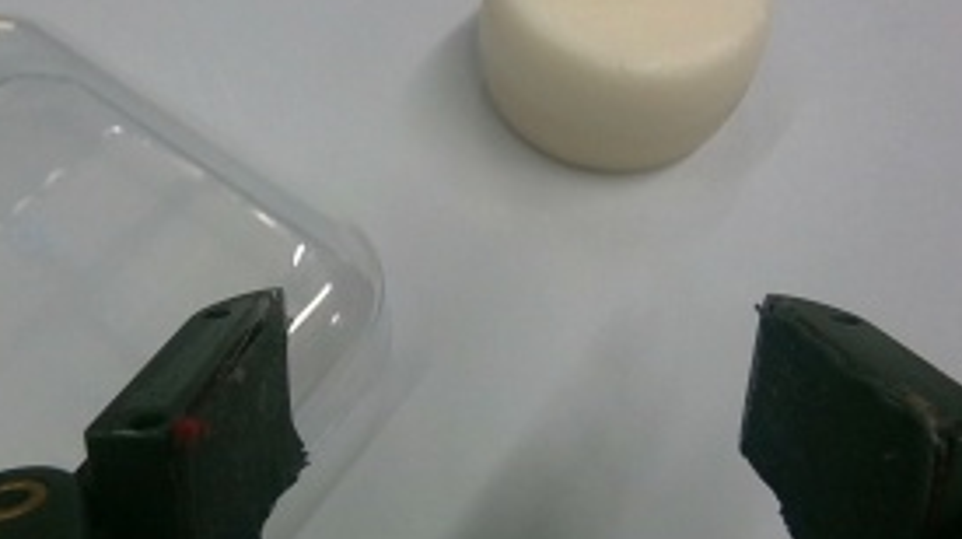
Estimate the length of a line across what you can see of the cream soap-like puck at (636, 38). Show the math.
Real span ≈ 6.4 cm
Endpoints: (477, 38), (767, 38)
Span in the image = 767 - 477 = 290 px
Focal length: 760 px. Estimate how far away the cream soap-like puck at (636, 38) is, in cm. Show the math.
Distance from the camera = focal length × real span / span in the image = 760 × 6.4 / 290 = 16.8 cm
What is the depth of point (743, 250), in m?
0.178
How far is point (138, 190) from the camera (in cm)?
18.3
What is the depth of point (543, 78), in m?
0.166
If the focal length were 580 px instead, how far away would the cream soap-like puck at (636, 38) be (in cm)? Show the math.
Distance from the camera = focal length × real span / span in the image = 580 × 6.4 / 290 = 12.8 cm
